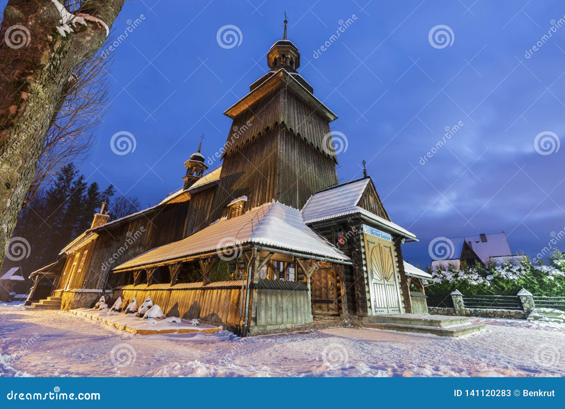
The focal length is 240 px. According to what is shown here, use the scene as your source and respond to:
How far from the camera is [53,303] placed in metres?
20.0

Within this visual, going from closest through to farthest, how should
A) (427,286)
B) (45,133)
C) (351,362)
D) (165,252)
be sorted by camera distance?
(45,133) → (351,362) → (165,252) → (427,286)

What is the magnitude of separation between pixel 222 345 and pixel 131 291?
37.4ft

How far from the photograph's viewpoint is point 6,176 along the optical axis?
235cm

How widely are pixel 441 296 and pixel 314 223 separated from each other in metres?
15.0

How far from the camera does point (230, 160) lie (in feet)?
57.1

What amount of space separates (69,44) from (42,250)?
155ft

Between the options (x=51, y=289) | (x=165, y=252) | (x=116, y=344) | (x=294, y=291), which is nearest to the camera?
(x=116, y=344)

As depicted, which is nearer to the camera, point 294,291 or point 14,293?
point 294,291

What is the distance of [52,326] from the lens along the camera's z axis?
9.24 meters

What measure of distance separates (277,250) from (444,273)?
20302mm

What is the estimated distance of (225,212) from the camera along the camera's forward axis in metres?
15.1

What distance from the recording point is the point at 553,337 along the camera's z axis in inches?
328

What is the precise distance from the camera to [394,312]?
11.7 m

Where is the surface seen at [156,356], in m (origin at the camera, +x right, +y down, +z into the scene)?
(-2.40, 2.89, 4.56)

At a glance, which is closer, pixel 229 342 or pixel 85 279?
pixel 229 342

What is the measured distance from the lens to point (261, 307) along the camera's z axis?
7.62 metres

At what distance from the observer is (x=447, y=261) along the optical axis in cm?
3372

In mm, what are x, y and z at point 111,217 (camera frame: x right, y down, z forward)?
(-28764, 2133, 40188)

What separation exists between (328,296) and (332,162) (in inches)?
387

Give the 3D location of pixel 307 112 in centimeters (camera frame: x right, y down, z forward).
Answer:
(182, -661, 1725)

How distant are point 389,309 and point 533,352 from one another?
6.02 metres

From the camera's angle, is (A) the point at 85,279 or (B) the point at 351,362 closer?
(B) the point at 351,362
